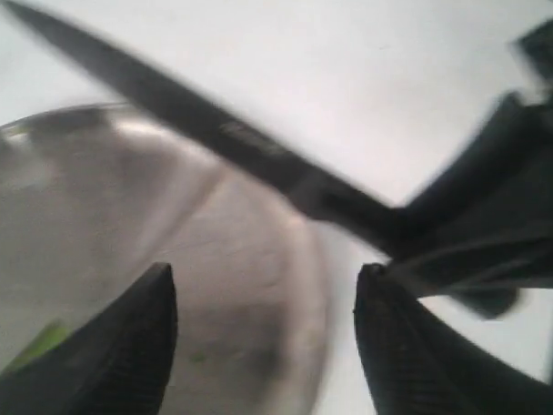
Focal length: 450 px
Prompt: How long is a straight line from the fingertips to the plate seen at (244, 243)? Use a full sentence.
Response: From the fingertips, the distance to the plate comes to 16.8 centimetres.

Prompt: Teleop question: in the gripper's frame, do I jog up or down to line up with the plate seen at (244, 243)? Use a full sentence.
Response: In the tool frame, the vertical direction toward the plate seen at (244, 243) is down.

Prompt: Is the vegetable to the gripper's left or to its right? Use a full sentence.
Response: To center on the vegetable, the arm must translate left.

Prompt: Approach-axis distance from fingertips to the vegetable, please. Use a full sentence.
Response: The approach-axis offset between the TCP and the vegetable is 8.7 centimetres.

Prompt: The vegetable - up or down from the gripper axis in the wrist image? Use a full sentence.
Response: In image space, the end effector points at the vegetable after moving down.

